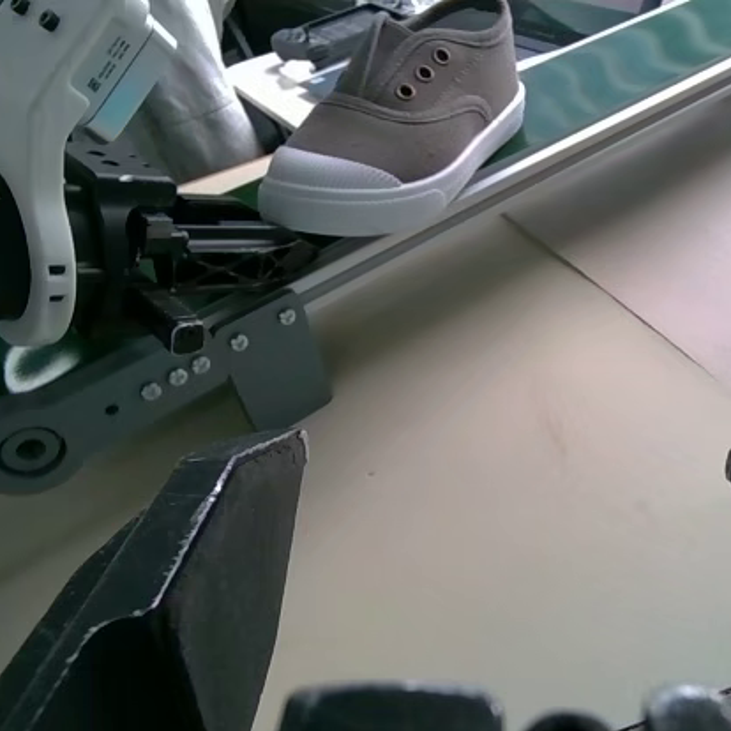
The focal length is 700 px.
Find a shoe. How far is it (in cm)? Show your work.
Position in the image: (401, 126)
Opposite edges: (341, 76), (473, 173)
Size in pixels = sqrt((473 - 341)**2 + (173 - 76)**2) = 164 px
Physical size ~ 6.7 cm
Distance from the camera = focal length * physical size / size in pixels = 700 * 6.7 / 164 = 28.6 cm
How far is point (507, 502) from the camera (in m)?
0.27
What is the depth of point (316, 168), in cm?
26.9
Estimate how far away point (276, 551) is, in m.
0.09
